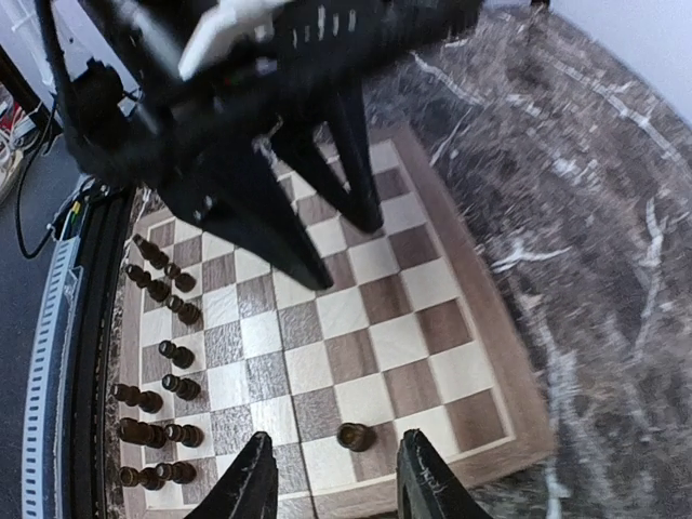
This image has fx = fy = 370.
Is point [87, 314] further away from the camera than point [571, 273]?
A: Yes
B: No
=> A
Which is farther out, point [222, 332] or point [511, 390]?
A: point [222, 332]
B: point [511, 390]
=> A
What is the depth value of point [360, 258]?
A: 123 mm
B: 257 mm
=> B
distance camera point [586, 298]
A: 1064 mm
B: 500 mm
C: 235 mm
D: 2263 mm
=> C
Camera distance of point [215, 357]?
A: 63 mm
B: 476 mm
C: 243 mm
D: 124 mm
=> C
